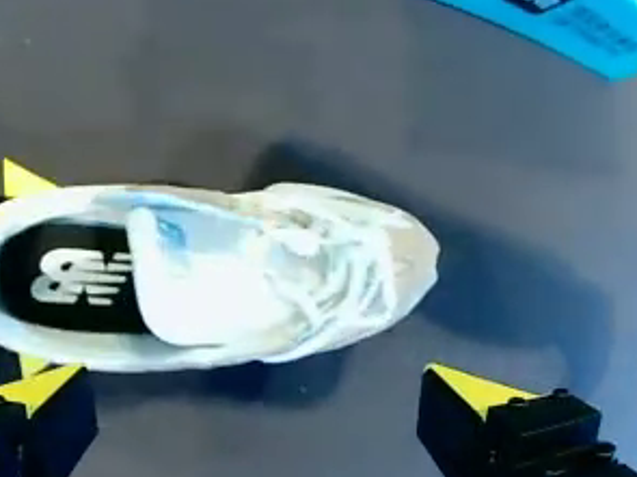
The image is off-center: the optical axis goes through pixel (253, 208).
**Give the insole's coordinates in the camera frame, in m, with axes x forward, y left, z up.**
[0.226, 0.104, -0.036]

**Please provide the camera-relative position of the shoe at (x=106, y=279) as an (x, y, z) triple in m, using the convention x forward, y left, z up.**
[0.237, 0.083, -0.039]

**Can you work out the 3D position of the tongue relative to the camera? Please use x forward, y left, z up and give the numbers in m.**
[0.195, 0.025, -0.034]

